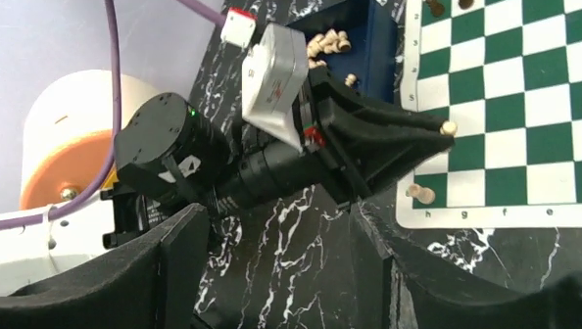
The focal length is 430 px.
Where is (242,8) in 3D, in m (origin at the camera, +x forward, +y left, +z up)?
(0.793, 0.090, 0.292)

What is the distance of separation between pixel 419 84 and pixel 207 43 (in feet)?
1.668

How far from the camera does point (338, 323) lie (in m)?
0.467

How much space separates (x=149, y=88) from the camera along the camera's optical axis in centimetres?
66.3

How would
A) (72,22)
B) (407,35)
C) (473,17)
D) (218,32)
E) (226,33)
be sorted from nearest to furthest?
(226,33) < (473,17) < (407,35) < (72,22) < (218,32)

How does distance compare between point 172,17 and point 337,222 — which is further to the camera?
point 172,17

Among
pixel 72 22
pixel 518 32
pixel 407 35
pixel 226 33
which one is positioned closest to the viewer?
pixel 226 33

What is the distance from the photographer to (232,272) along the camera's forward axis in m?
0.607

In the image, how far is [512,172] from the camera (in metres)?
0.386

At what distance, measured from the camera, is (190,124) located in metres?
0.284

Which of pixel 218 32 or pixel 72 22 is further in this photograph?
pixel 218 32

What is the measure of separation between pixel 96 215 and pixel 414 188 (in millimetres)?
288

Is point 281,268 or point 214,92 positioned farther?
point 214,92

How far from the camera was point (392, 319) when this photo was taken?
8.5 centimetres

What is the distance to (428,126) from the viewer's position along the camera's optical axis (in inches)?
13.01

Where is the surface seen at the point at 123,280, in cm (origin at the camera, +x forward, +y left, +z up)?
(8.2, 3.2, -2.2)

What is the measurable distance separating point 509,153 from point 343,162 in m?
0.189

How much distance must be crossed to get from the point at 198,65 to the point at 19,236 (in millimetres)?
593

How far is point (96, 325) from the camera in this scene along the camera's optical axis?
68 mm

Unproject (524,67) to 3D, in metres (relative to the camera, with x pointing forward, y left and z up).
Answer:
(0.406, -0.227, 0.095)

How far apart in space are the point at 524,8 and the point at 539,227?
223 millimetres

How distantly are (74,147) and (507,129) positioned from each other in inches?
19.10

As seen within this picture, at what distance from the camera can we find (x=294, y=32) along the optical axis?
10.23 inches
